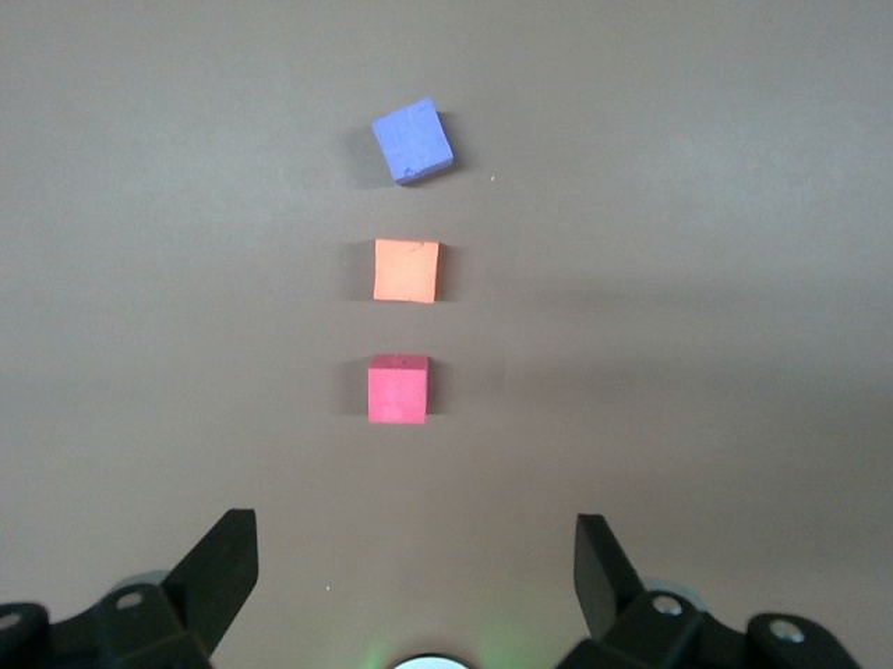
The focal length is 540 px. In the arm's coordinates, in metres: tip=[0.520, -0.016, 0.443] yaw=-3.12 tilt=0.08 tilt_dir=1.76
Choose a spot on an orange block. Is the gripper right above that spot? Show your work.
Orange block: at (405, 264)
Spot straight below the gripper: (436, 329)
Error right in the image ≈ -0.029 m
Error up in the image ≈ 0.075 m
Image right, in the arm's axes = (cos(yaw), sin(yaw)) = (cos(-3.12), sin(-3.12)) = (-1.000, -0.022)
Image up, in the arm's axes = (-sin(yaw), cos(yaw)) = (0.022, -1.000)
Move = error right · image right + error up · image up = -0.029 · (-1.000, -0.022) + 0.075 · (0.022, -1.000) = (0.031, -0.074) m
Goal = tip + move = (0.520, -0.016) + (0.031, -0.074) = (0.551, -0.090) m
Distance to move = √(0.031² + (-0.074)²) = 0.080 m
Lined up (within 0.02 m)? 0.080 ≥ 0.02, so no
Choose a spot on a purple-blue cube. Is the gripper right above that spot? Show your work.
Purple-blue cube: at (410, 135)
Spot straight below the gripper: (436, 329)
Error right in the image ≈ -0.020 m
Error up in the image ≈ 0.194 m
Image right, in the arm's axes = (cos(yaw), sin(yaw)) = (cos(-3.12), sin(-3.12)) = (-1.000, -0.022)
Image up, in the arm's axes = (-sin(yaw), cos(yaw)) = (0.022, -1.000)
Move = error right · image right + error up · image up = -0.020 · (-1.000, -0.022) + 0.194 · (0.022, -1.000) = (0.024, -0.194) m
Goal = tip + move = (0.520, -0.016) + (0.024, -0.194) = (0.544, -0.210) m
Distance to move = √(0.024² + (-0.194)²) = 0.195 m
Lined up (within 0.02 m)? 0.195 ≥ 0.02, so no
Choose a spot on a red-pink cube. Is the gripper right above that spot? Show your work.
Red-pink cube: at (398, 377)
Spot straight below the gripper: (436, 329)
Error right in the image ≈ -0.040 m
Error up in the image ≈ -0.040 m
Image right, in the arm's axes = (cos(yaw), sin(yaw)) = (cos(-3.12), sin(-3.12)) = (-1.000, -0.022)
Image up, in the arm's axes = (-sin(yaw), cos(yaw)) = (0.022, -1.000)
Move = error right · image right + error up · image up = -0.040 · (-1.000, -0.022) + (-0.040) · (0.022, -1.000) = (0.039, 0.041) m
Goal = tip + move = (0.520, -0.016) + (0.039, 0.041) = (0.559, 0.025) m
Distance to move = √(0.039² + 0.041²) = 0.057 m
Lined up (within 0.02 m)? 0.057 ≥ 0.02, so no
